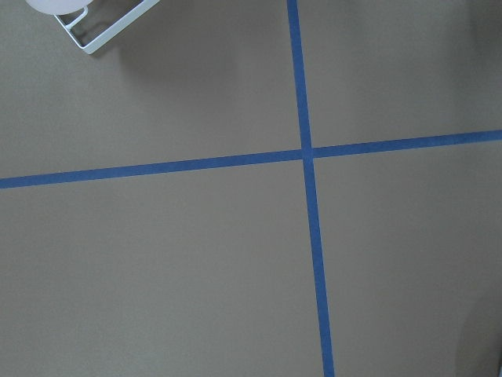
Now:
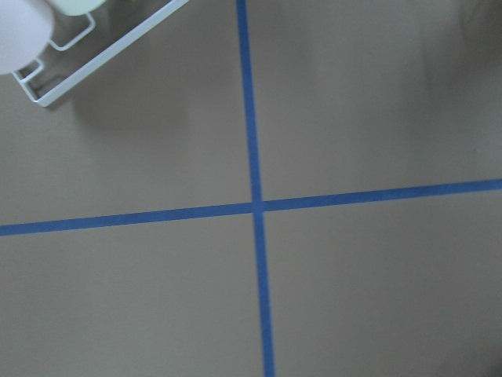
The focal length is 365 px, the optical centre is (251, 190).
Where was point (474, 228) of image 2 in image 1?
out of view
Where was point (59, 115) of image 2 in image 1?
[105, 62]
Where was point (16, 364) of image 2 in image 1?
[75, 306]
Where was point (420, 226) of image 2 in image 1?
[463, 171]
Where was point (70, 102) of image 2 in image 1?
[115, 50]
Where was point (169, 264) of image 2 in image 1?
[221, 209]
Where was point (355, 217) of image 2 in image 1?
[402, 162]
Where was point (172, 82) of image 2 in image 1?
[220, 29]
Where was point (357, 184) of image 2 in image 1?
[404, 131]
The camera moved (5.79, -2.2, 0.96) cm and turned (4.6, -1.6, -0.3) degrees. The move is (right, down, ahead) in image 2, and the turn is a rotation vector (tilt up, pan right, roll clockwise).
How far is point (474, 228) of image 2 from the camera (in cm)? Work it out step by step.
In image 1: out of view, so can't triangulate
Depth ≈ 33.0 cm
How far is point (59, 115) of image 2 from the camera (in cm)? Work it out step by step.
In image 1: (105, 62)
Lens distortion: small
Corrected for the turn = (105, 62) rotated by (-4.6, 1.6, 0.3) degrees = (121, 95)
Shift in x = 121 - 59 = 62 px
Pixels from centre = 121 - 251 = -130 px
Depth = (focal length × move right - pixels from centre × move ahead) / shift = (365 × 5.79 - (-130) × 0.96) / 62 = (2113.35 - (-124.8)) / 62 = 2238.15 / 62 = 36.1 cm
